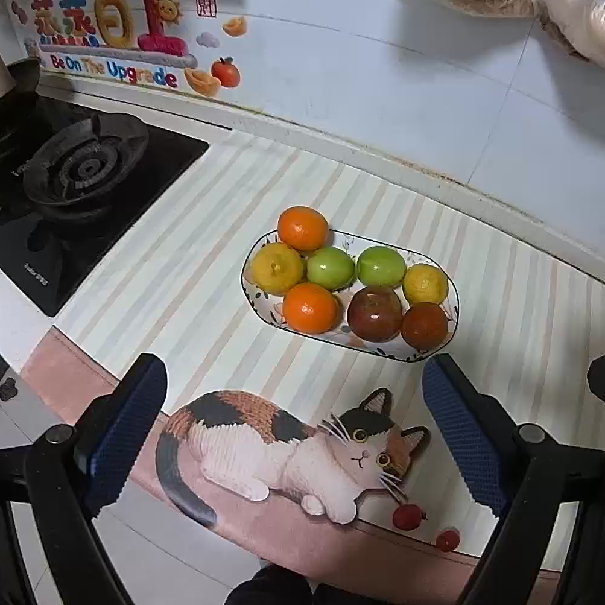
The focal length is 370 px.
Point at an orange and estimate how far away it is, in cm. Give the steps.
Pixel: (312, 312)
Edges: (282, 308), (338, 308)
Span in the image = 338 − 282 = 56 px
Actual span ≈ 6.3 cm
Distance from the camera = focal length × actual span / span in the image = 370 × 6.3 / 56 = 41.6 cm
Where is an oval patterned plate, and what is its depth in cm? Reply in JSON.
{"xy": [265, 303], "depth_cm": 44.8}
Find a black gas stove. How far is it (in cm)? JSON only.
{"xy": [50, 195], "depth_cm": 53.2}
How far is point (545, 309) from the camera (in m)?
0.464
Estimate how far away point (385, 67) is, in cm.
45.6
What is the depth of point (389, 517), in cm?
31.5
